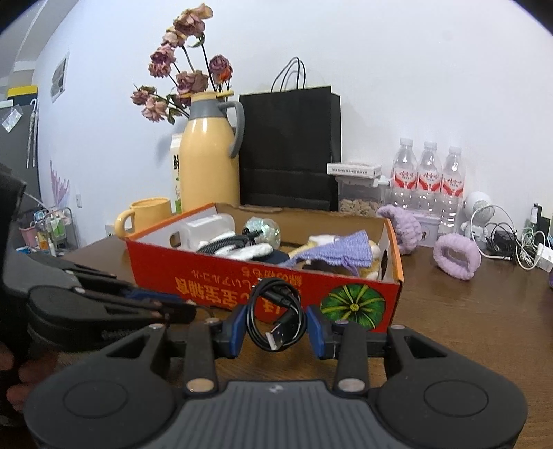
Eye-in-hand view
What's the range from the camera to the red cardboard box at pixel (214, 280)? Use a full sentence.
The distance from the camera to the red cardboard box at pixel (214, 280) is 26.1 cm.
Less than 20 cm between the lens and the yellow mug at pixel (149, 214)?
no
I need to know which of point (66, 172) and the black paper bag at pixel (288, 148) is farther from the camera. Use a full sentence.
When point (66, 172) and the black paper bag at pixel (288, 148) are compared by camera distance, the farther is point (66, 172).
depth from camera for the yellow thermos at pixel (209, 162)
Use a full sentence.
The scene depth at the yellow thermos at pixel (209, 162) is 50.4 cm.
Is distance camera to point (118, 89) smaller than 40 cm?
no
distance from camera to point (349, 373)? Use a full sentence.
Seen from the camera, point (349, 373) lies at a depth of 6.1 cm.
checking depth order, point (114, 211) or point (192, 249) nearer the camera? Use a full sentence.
Checking point (114, 211) against point (192, 249), the one with less depth is point (192, 249).
